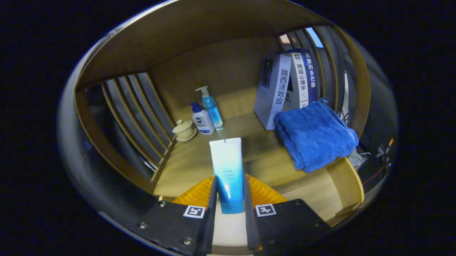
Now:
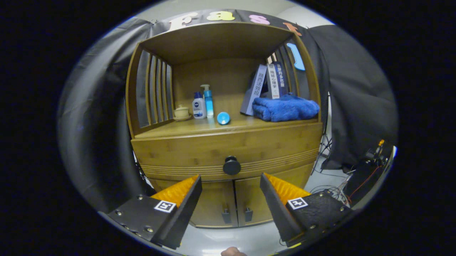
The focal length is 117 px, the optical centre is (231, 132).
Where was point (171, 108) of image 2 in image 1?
[169, 125]
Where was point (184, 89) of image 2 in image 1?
[175, 96]
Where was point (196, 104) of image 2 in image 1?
[198, 119]
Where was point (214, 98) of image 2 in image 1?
[219, 100]
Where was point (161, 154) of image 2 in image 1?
hidden
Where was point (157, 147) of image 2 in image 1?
hidden
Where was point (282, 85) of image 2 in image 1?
[313, 85]
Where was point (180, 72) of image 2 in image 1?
[163, 74]
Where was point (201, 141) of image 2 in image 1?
hidden
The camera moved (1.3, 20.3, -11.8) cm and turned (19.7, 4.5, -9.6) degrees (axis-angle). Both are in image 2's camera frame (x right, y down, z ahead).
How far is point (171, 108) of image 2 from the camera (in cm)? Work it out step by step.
Match in image 1: (169, 125)
Lens distortion: too large to triangulate
Depth by eye: about 52.0 cm
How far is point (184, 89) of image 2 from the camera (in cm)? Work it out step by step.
Match in image 1: (175, 96)
Lens distortion: too large to triangulate
Depth by eye: about 54.7 cm
